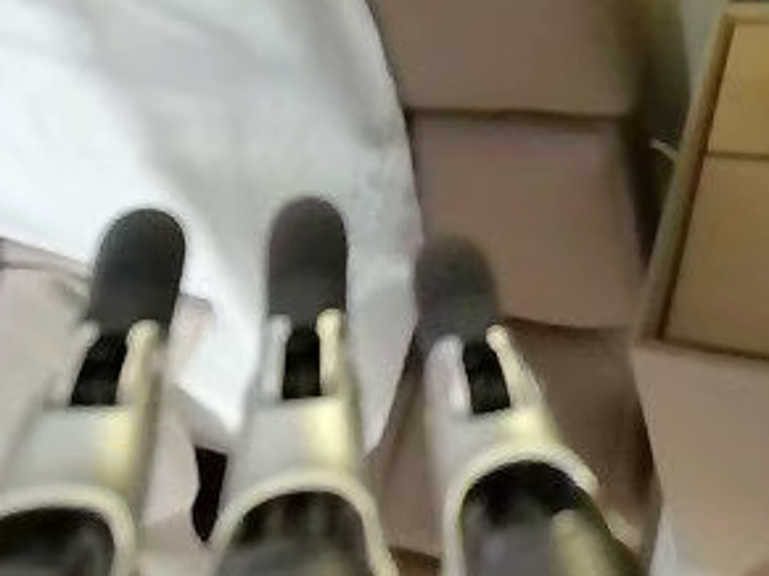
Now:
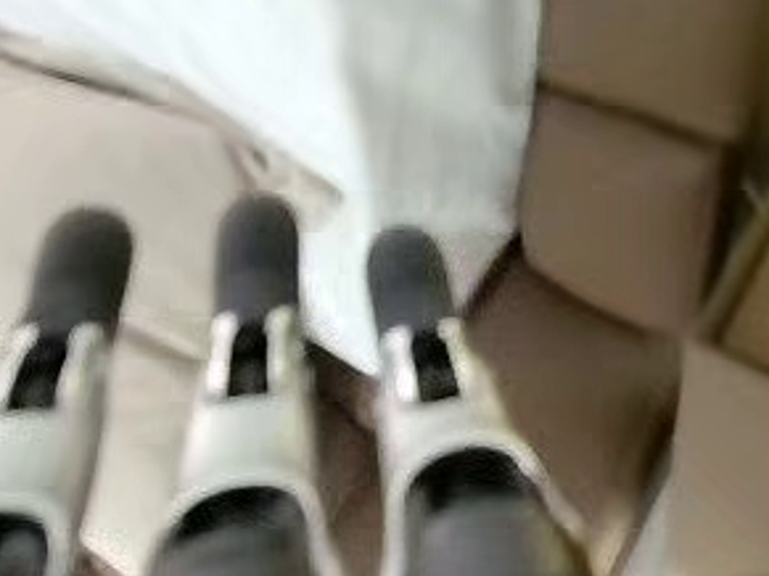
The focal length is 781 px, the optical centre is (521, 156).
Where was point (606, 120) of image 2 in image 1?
[486, 126]
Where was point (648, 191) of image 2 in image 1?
[556, 185]
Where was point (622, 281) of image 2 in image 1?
[560, 285]
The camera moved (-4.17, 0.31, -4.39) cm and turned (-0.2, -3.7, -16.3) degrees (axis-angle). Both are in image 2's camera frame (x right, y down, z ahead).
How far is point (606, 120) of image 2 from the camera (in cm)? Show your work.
Same point in image 1: (486, 126)
Lens distortion: small
With the camera's turn undone = (486, 126) rotated by (0.2, 3.7, 16.3) degrees = (546, 122)
Shift in x = 546 - 606 = -60 px
Pixels from centre = 546 - 521 = 25 px
Depth = (focal length × move right - pixels from centre × move ahead) / shift = (781 × (-4.17) - 25 × (-4.39)) / (-60) = (-3256.77 - (-109.75)) / (-60) = -3147.02 / (-60) = 52.5 cm
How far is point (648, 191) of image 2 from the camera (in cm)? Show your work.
Same point in image 1: (556, 185)
Lens distortion: small
With the camera's turn undone = (556, 185) rotated by (0.2, 3.7, 16.3) degrees = (597, 198)
Shift in x = 597 - 648 = -51 px
Pixels from centre = 597 - 521 = 76 px
Depth = (focal length × move right - pixels from centre × move ahead) / shift = (781 × (-4.17) - 76 × (-4.39)) / (-51) = (-3256.77 - (-333.64)) / (-51) = -2923.13 / (-51) = 57.3 cm
